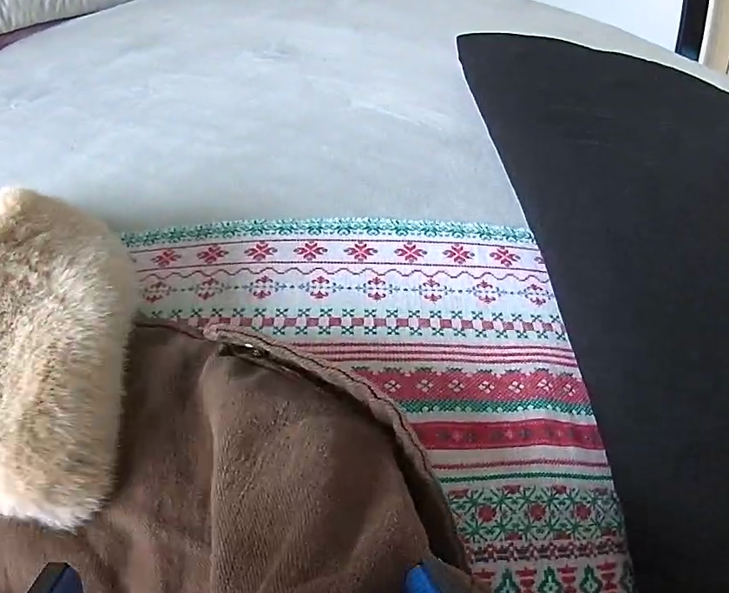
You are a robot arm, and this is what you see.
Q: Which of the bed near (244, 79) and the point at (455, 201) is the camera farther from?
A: The bed near (244, 79).
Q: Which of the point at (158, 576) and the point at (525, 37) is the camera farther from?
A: The point at (525, 37).
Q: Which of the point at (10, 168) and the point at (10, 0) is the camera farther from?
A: The point at (10, 0).
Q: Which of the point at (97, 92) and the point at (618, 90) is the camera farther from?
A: The point at (97, 92).
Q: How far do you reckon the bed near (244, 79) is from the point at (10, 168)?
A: Around 239mm.
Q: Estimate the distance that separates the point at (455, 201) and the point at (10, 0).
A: Around 1064mm.
